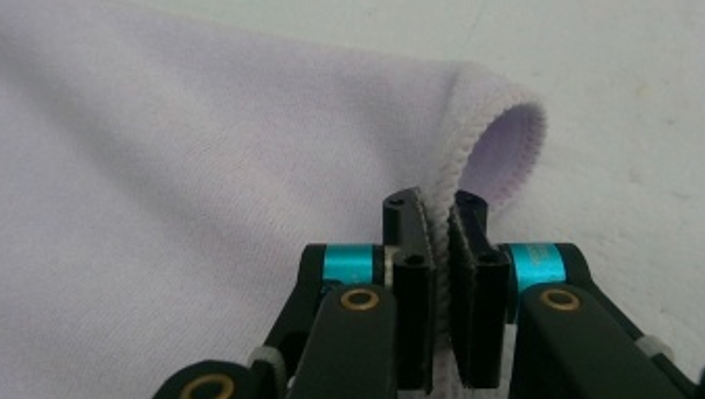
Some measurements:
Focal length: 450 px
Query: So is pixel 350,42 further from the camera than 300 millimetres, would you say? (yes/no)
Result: No.
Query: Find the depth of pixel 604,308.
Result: 63 millimetres.
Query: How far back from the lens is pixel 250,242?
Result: 124 millimetres.
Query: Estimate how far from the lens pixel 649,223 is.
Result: 107 millimetres.
